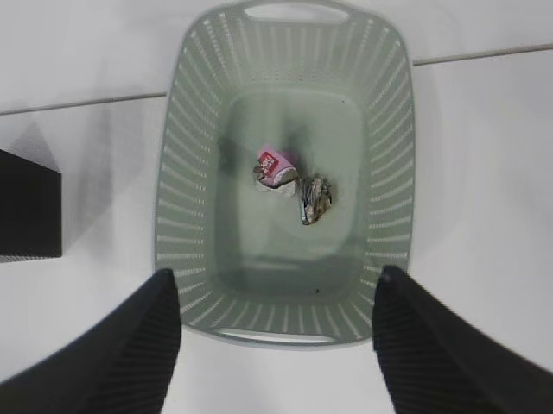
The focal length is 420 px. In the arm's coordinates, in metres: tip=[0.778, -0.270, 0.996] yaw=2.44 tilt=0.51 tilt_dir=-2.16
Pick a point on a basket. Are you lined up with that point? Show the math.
Basket: pixel (315, 86)
Where the gripper would land: (285, 243)
Offset right in the picture ≈ 0.026 m
Offset up in the picture ≈ 0.131 m
Picture right, in the arm's axes = (cos(yaw), sin(yaw)) = (cos(2.44), sin(2.44)) = (-0.764, 0.645)
Picture up, in the arm's axes = (-sin(yaw), cos(yaw)) = (-0.645, -0.764)
Move = offset right * picture right + offset up * picture up = 0.026 * (-0.764, 0.645) + 0.131 * (-0.645, -0.764) = (-0.104, -0.083) m
Goal = tip + move = (0.778, -0.270) + (-0.104, -0.083) = (0.674, -0.353) m
Distance to move = sqrt((-0.104)^2 + (-0.083)^2) = 0.133 m
Lined up (within 0.02 m)? 0.133 >= 0.02, so no
